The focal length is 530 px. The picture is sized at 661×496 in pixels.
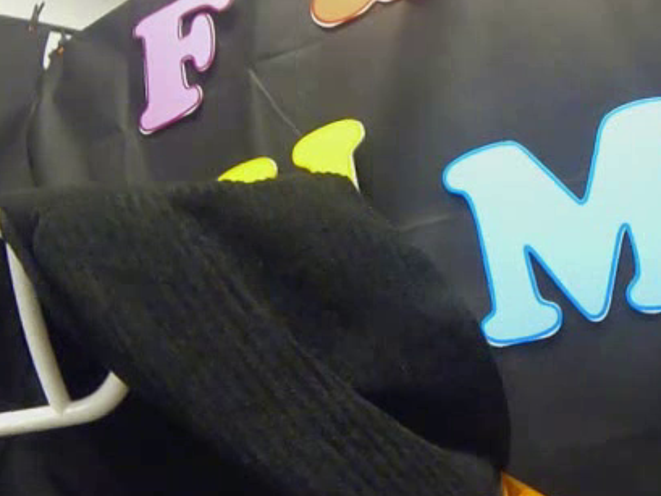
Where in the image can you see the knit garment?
[267, 359]

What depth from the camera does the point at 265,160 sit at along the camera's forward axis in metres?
0.821

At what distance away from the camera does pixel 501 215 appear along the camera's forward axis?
1.997ft

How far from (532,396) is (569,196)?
0.282 m

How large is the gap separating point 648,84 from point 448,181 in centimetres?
30.6

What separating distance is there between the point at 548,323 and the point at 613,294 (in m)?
0.087

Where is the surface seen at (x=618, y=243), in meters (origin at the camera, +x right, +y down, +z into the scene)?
(0.330, -0.008, 0.529)

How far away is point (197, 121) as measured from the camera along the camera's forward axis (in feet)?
3.010

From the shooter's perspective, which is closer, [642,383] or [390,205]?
[642,383]

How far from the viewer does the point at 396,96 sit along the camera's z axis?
0.724 m

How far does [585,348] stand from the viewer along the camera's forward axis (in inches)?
20.92

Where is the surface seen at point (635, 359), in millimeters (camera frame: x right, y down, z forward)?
(342, 148, 500)

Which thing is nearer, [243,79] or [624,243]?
[624,243]

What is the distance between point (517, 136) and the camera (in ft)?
2.026

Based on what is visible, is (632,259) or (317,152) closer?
(632,259)

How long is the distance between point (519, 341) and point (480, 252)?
0.134 m

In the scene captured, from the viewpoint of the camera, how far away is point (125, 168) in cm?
98.2

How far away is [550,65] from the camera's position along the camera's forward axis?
61.0 centimetres
